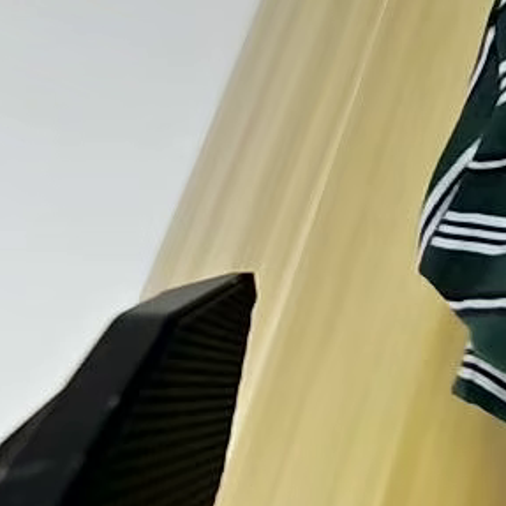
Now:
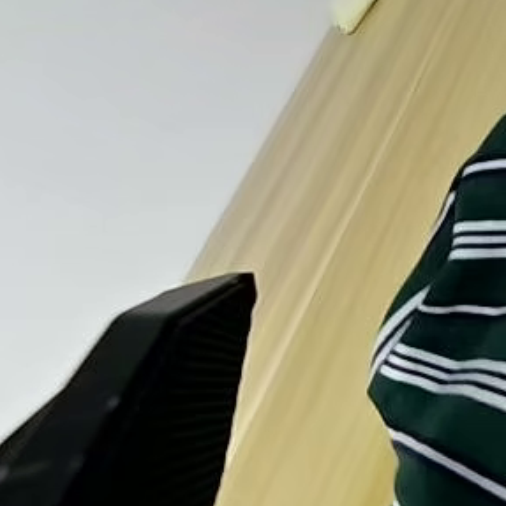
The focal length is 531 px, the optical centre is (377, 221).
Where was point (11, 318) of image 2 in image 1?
[2, 284]
